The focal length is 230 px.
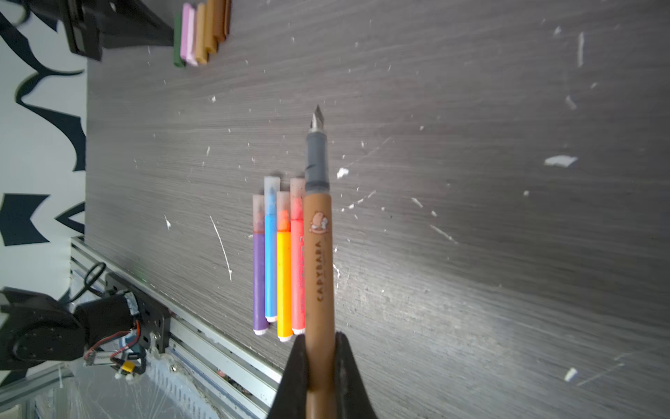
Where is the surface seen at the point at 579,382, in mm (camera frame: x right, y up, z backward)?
(145, -90, -132)

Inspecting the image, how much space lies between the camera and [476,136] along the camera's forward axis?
15.3cm

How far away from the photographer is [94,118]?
494 millimetres

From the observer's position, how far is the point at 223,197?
0.932 feet

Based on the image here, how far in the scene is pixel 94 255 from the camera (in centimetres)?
49.1

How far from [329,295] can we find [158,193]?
385mm

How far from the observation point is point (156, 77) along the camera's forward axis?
356 mm

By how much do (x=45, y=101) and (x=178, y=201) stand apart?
450mm

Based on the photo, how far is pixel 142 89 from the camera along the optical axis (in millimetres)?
379

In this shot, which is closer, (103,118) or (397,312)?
(397,312)

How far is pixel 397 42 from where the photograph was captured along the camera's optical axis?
17.7 centimetres

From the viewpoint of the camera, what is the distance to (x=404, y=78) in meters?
0.175

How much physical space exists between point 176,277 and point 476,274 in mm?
371

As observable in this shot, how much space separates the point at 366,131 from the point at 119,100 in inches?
19.19

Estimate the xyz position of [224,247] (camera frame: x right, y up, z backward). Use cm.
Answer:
(-12.1, -4.1, -28.7)

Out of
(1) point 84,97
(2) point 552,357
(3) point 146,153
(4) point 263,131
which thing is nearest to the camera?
(2) point 552,357

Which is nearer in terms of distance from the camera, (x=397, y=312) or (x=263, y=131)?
(x=397, y=312)
